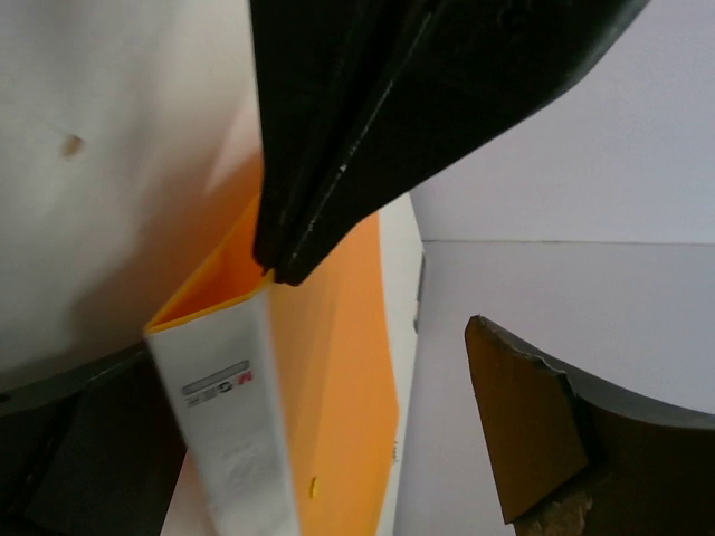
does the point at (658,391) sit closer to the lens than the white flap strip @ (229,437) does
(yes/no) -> no
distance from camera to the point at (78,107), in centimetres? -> 10.3 centimetres
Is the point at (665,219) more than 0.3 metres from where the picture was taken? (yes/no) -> yes
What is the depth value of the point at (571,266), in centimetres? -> 56.2 centimetres
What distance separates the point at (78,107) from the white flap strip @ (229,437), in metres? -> 0.086 metres
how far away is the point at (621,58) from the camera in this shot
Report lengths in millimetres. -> 349 millimetres
